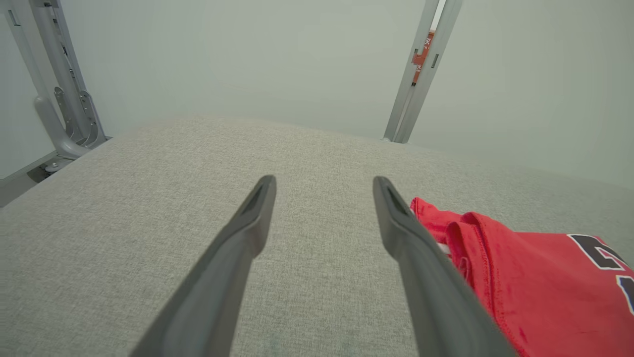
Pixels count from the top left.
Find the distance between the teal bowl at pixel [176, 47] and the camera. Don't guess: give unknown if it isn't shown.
unknown
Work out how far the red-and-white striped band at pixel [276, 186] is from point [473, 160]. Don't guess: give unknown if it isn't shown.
unknown
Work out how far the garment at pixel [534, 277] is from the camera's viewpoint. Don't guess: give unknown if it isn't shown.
18.3 centimetres.
